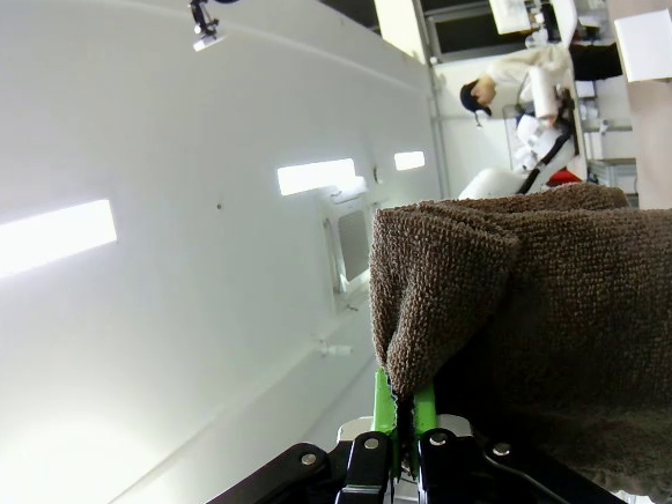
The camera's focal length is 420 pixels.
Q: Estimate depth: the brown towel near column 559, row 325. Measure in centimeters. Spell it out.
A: Eleven centimetres.
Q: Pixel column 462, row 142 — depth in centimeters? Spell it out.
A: Five hundred thirty-one centimetres.
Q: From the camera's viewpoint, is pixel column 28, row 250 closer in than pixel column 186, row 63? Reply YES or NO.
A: YES.
